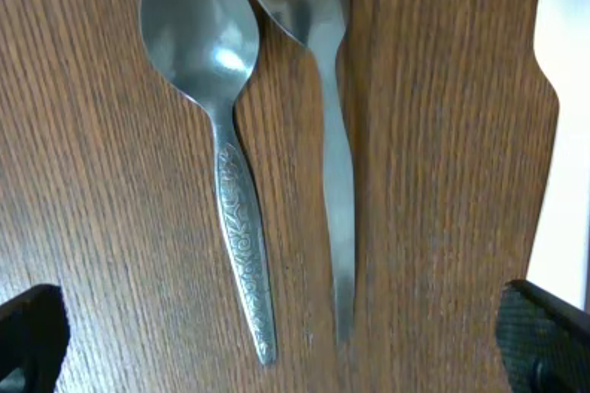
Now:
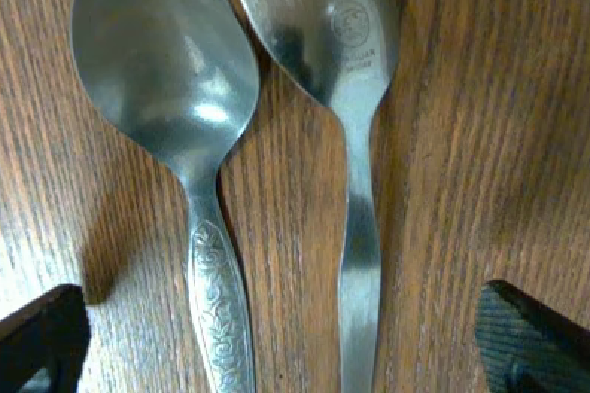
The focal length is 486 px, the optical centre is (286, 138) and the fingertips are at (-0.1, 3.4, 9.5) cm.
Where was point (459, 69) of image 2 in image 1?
[396, 26]
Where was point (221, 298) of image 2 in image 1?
[240, 203]
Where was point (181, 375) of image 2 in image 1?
[212, 270]
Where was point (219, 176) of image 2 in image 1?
[234, 109]
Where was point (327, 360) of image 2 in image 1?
[320, 253]
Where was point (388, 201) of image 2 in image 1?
[355, 124]
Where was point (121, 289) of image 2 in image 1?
[167, 200]
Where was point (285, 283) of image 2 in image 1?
[286, 191]
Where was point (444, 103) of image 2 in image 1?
[388, 50]
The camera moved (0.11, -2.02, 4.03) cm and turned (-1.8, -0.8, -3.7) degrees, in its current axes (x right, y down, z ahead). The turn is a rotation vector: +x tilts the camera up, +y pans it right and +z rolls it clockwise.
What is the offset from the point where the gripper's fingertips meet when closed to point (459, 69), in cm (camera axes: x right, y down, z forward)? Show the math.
Match in image 1: (396, 26)
Lens distortion: small
Corrected for the turn = (396, 26) rotated by (1.8, 0.8, 3.7) degrees = (412, 17)
Shift in y = 17 - 69 = -52 px
Pixels from centre = 17 - 138 = -121 px
Depth = (focal length * move down - pixels from centre * move ahead) / shift = (486 * (-2.02) - (-121) * 4.03) / (-52) = (-981.72 - (-487.63)) / (-52) = -494.09 / (-52) = 9.5 cm
Right of the camera = (x - centre x) * depth / focal length = (459 - 286) * 9.5 / 486 = 3.4 cm
Down from the camera = (y - centre y) * depth / focal length = (69 - 138) * 9.5 / 486 = -1.3 cm
Offset = (right, down, depth) - fingertips = (3.4, -1.3, 9.5) - (-0.1, 3.4, 9.5) = (3.5, -4.7, 0.0) cm
Would the fingertips close on that exact spot? no
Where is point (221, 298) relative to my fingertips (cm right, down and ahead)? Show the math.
Match in image 1: (240, 203)
Lens distortion: small
Corrected for the turn = (240, 203) rotated by (1.8, 0.8, 3.7) degrees = (243, 185)
Shift in y = 185 - 298 = -113 px
Pixels from centre = 185 - 138 = 47 px
Depth = (focal length * move down - pixels from centre * move ahead) / shift = (486 * (-2.02) - 47 * 4.03) / (-113) = (-981.72 - 189.41) / (-113) = -1171.13 / (-113) = 10.4 cm
Right of the camera = (x - centre x) * depth / focal length = (221 - 286) * 10.4 / 486 = -1.4 cm
Down from the camera = (y - centre y) * depth / focal length = (298 - 138) * 10.4 / 486 = 3.4 cm
Offset = (right, down, depth) - fingertips = (-1.4, 3.4, 10.4) - (-0.1, 3.4, 9.5) = (-1.3, 0.0, 0.9) cm
Would the fingertips close on that exact spot? maybe
